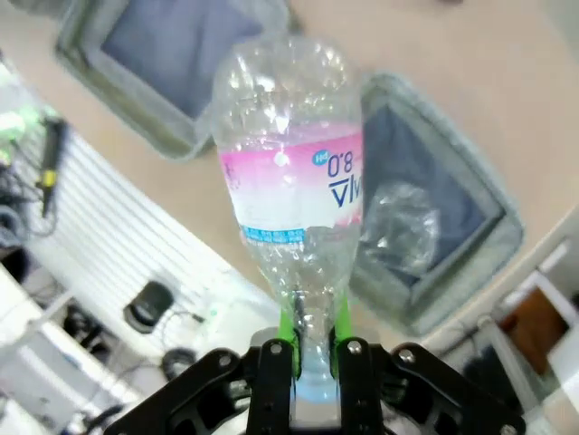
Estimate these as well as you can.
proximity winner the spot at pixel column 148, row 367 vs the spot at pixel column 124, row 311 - the spot at pixel column 124, row 311
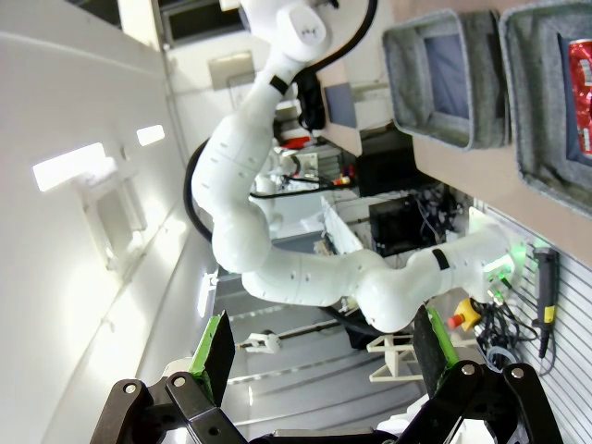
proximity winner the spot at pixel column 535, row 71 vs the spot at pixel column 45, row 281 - the spot at pixel column 535, row 71
